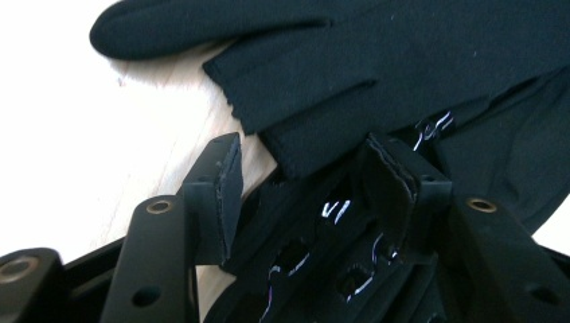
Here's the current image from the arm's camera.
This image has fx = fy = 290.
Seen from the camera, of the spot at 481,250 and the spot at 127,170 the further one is the spot at 127,170.
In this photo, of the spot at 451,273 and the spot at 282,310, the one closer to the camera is the spot at 451,273.
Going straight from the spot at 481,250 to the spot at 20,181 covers 13.2 cm.
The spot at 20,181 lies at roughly 9.6 cm from the camera.
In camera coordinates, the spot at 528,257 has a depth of 5.3 cm.
